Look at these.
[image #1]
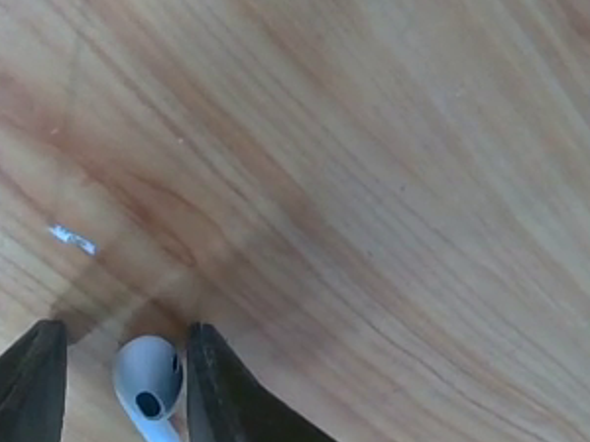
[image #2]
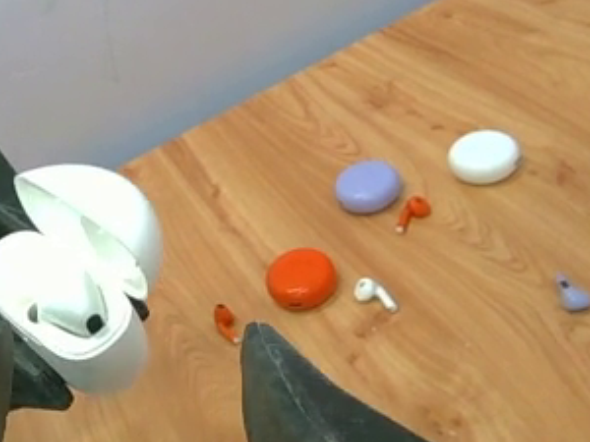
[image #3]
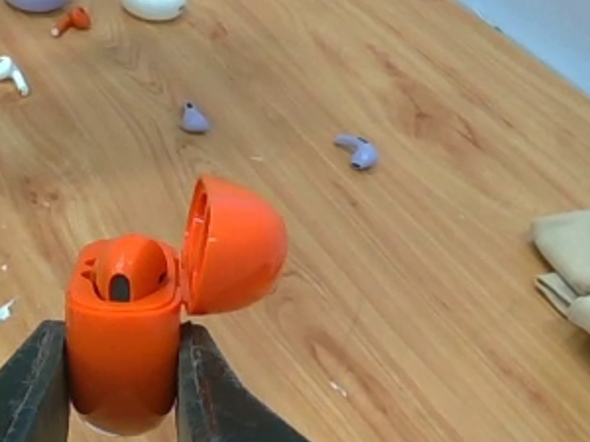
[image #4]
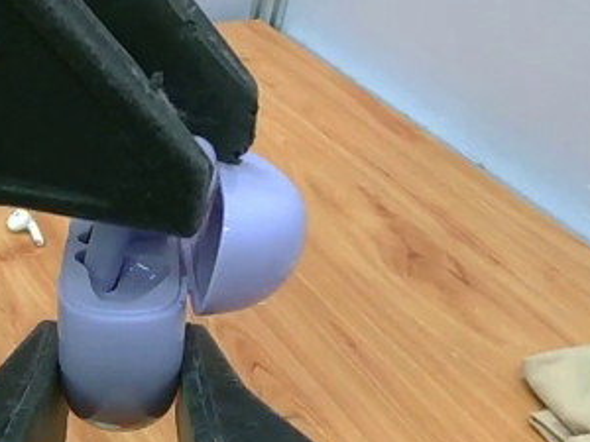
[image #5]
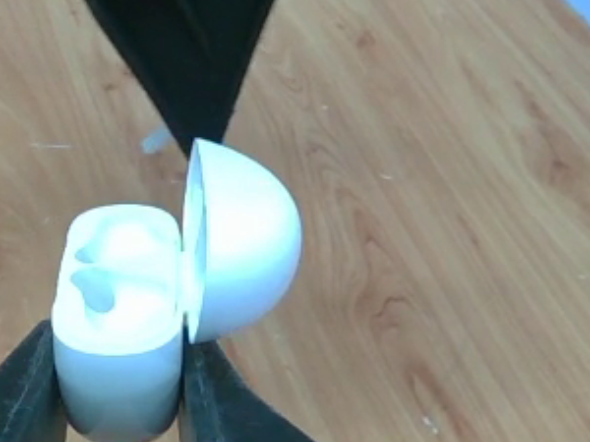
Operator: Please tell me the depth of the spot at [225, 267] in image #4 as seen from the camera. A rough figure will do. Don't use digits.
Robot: One hundred thirteen millimetres.
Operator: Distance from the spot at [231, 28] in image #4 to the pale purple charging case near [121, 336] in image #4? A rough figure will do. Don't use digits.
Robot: Eight hundred twelve millimetres.
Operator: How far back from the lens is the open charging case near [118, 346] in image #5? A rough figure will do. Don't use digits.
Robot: One hundred eleven millimetres.
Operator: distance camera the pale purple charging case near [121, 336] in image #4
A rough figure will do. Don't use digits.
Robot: One hundred nine millimetres.
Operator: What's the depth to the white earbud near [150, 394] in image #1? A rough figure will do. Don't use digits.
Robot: One hundred forty-nine millimetres.
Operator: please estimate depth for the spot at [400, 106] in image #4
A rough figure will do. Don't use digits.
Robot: Eight hundred twenty-five millimetres.
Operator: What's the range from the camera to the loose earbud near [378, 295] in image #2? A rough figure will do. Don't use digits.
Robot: Five hundred thirty-two millimetres.
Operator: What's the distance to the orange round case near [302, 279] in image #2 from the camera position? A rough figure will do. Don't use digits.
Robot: Five hundred thirty-nine millimetres.
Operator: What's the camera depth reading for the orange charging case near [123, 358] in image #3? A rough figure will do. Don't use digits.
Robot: One hundred twenty-four millimetres.
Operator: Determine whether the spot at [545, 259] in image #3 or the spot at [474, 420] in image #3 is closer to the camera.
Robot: The spot at [474, 420] in image #3.
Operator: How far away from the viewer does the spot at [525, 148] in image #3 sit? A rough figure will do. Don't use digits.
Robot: Five hundred fifty-five millimetres.
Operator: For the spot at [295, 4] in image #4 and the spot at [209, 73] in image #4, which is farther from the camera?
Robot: The spot at [295, 4] in image #4.
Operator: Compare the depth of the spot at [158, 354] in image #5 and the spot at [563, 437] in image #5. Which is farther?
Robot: The spot at [563, 437] in image #5.
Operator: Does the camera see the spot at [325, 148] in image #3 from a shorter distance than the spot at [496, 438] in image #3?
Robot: Nope.
